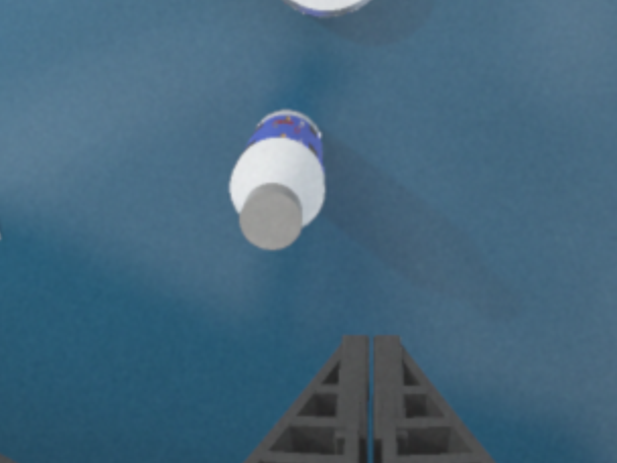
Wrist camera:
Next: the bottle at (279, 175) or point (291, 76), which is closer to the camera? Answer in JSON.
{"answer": "bottle at (279, 175)"}

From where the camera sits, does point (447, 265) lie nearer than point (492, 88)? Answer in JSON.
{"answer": false}

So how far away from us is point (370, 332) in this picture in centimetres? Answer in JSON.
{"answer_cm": 43.3}

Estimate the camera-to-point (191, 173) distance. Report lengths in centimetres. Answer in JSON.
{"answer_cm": 37.2}

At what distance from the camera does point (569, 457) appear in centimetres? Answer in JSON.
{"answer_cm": 53.2}

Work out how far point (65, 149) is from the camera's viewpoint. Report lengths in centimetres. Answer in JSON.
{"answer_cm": 36.5}

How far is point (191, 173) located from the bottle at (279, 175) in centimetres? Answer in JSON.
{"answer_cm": 15.1}

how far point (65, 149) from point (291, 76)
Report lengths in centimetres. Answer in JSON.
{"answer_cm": 19.7}

